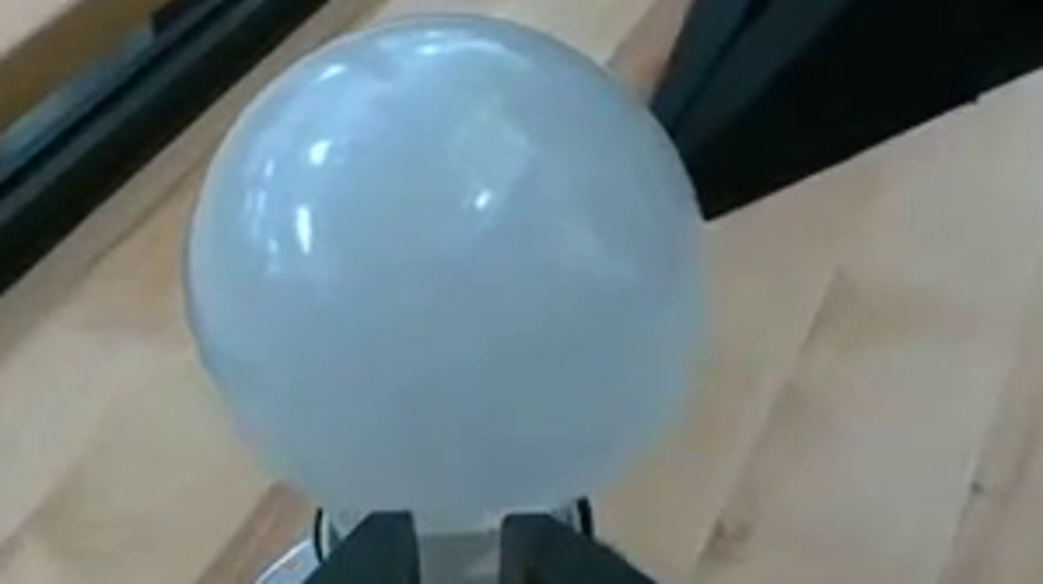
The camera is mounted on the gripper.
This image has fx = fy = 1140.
What gripper opening do I need for the bulb?
around 5.0 centimetres

Give me the depth of the bulb.
around 10.2 centimetres

